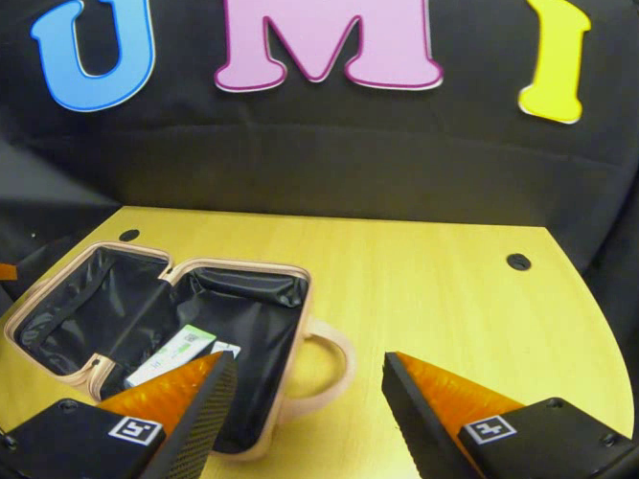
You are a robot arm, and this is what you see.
What's the depth of point x=196, y=380 in this frame?
11.2 cm
What's the camera depth reading for point x=375, y=306?
46.9 cm
Estimate the distance between the camera and point x=228, y=81.
40.8 cm
How much larger is the depth of point x=400, y=155 than that of point x=461, y=45?
16.7 cm
What's the z-distance of point x=148, y=183 from the camera?
59.6 cm
Estimate the camera's range to point x=319, y=316.
45.7 cm
